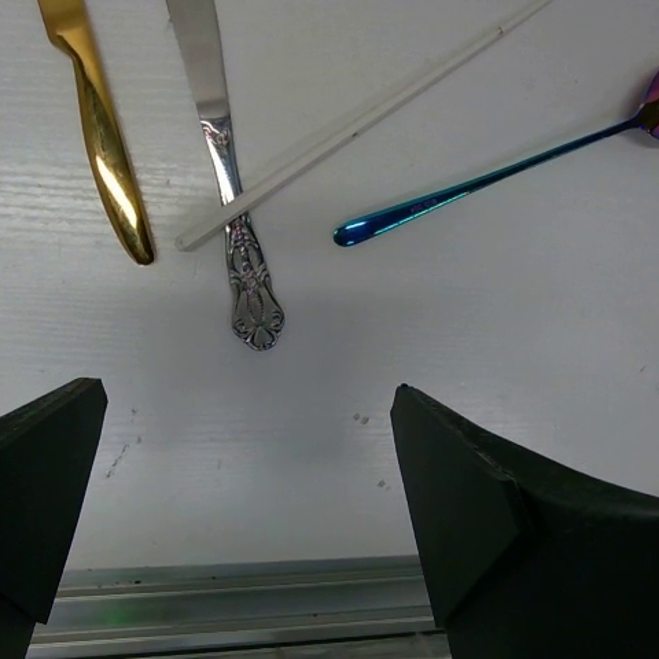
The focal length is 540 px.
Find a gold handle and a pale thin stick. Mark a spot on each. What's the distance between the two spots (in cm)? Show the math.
Gold handle: at (106, 150), depth ≈ 24.2 cm
Pale thin stick: at (341, 131), depth ≈ 25.5 cm
Difference across the image ≈ 10.8 cm
Depth difference = 25.5 - 24.2 = 1.3 cm
Distance = sqrt(difference across the image^2 + depth difference^2) = sqrt(10.8^2 + 1.3^2) = 10.9 cm
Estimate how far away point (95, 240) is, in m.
0.253
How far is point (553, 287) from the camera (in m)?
0.286
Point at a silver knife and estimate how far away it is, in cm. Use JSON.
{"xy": [258, 316], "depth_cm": 26.7}
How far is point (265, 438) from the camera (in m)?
0.284
